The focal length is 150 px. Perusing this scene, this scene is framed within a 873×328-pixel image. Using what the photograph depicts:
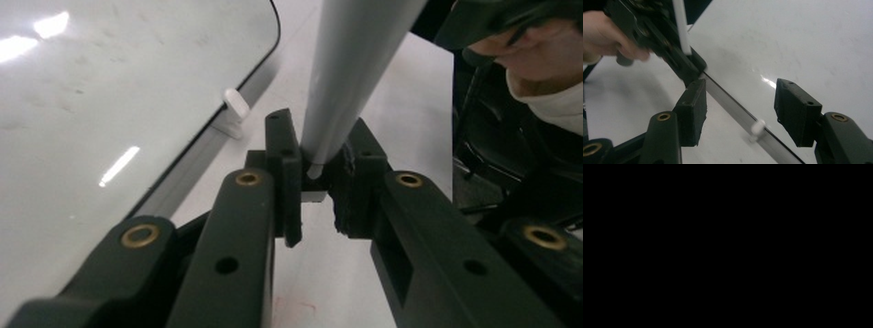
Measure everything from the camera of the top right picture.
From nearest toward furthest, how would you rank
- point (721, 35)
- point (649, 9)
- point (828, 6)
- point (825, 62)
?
point (649, 9) < point (825, 62) < point (828, 6) < point (721, 35)

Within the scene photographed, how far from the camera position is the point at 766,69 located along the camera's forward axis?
0.24 m

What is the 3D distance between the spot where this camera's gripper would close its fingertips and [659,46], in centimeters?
11.4

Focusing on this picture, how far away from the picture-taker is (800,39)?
226 mm

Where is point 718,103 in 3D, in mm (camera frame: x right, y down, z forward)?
(-17, 41, 278)

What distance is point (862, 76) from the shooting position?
17.4cm

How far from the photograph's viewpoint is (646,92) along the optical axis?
0.962 ft

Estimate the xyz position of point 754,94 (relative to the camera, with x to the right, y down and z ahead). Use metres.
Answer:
(0.041, 0.020, 0.231)

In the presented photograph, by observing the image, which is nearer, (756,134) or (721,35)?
(756,134)

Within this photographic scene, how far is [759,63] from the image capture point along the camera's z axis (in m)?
0.25

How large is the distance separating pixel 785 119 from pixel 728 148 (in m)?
0.15

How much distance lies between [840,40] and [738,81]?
153mm

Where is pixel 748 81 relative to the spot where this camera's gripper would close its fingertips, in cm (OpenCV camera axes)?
(2.5, -0.7, 13.2)

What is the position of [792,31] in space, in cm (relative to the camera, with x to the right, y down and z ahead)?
(10.4, -8.2, 23.8)

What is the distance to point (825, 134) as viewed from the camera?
0.206 feet

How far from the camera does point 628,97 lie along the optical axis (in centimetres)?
27.9

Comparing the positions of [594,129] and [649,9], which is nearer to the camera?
[649,9]

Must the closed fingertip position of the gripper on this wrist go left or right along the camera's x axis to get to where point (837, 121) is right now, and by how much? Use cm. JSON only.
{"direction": "right", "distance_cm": 3.8}

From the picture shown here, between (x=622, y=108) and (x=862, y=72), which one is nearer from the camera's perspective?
(x=862, y=72)

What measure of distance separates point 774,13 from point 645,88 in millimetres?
289

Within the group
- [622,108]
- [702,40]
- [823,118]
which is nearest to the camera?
[823,118]

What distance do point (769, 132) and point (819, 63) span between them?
11.6 cm

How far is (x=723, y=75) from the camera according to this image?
27.3cm

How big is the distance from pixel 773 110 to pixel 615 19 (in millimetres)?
224

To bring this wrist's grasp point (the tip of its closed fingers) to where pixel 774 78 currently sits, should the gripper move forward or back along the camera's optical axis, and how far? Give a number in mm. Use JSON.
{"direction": "forward", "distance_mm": 112}

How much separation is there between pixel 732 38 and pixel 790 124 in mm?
241

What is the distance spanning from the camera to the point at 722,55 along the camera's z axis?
11.50 inches
